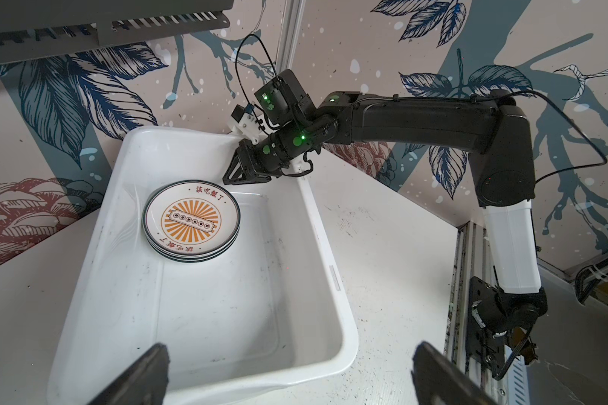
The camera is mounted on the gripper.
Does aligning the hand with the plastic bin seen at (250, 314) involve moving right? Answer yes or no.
No
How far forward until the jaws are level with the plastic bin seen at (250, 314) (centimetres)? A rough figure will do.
About 26 centimetres
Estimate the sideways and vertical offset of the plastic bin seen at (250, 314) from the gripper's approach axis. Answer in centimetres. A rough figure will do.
Left by 7 centimetres and down by 27 centimetres
